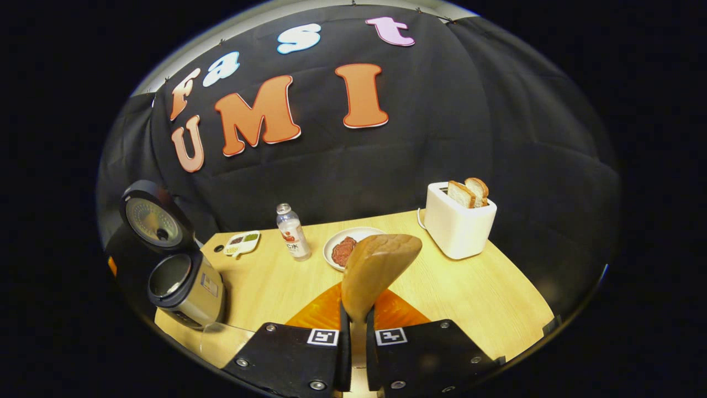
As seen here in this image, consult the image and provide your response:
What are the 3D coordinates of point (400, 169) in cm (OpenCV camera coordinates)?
(16.8, -13.5, 62.2)

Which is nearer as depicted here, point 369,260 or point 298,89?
point 369,260

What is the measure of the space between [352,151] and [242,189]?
490 mm

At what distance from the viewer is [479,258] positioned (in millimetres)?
362

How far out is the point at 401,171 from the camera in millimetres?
624

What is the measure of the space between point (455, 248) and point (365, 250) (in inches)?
14.95

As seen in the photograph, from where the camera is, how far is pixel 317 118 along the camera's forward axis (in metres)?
0.536

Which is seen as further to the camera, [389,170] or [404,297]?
[389,170]

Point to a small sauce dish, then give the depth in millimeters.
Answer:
(242, 242), 577 millimeters

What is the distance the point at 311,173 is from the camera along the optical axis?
628 mm

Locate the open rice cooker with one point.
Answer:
[185, 287]

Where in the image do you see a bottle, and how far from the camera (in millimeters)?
(293, 232), 444 millimeters

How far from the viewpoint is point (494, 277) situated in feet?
0.945

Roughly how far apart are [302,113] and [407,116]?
0.366m

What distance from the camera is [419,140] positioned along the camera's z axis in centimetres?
57.2

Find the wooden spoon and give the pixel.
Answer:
[375,271]

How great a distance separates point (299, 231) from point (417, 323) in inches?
16.67

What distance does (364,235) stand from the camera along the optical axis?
0.532m

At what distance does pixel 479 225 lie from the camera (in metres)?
0.324

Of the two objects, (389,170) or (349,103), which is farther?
(389,170)

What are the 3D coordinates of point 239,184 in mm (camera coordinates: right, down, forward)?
(-486, -88, 639)
